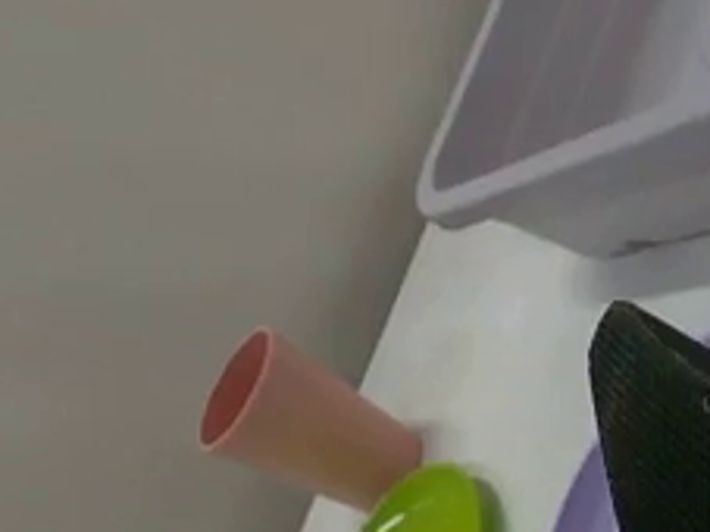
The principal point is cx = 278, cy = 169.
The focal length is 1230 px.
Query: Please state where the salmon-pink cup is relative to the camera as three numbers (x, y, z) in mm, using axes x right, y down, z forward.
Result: (3, 152, 764)
